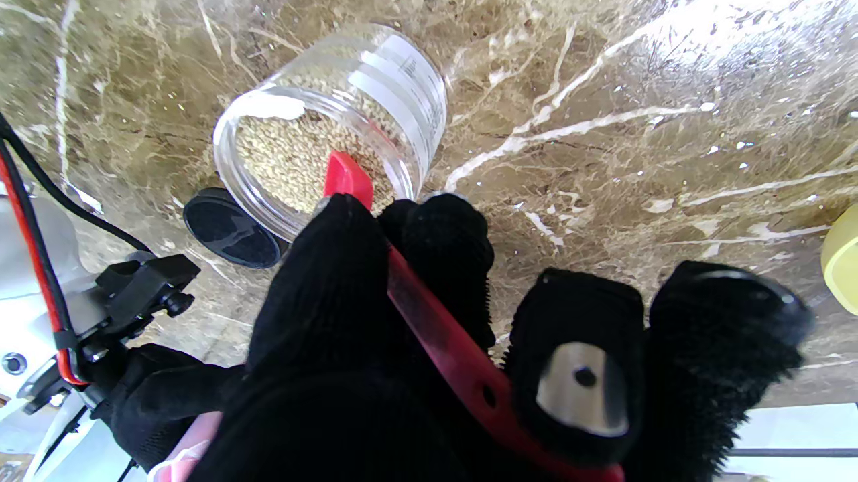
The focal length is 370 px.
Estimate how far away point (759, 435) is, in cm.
41.9
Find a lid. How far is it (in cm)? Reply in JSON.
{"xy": [231, 229], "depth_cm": 32.1}
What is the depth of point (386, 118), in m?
0.152
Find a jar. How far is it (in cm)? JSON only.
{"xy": [335, 128], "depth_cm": 14.5}
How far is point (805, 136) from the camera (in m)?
0.190
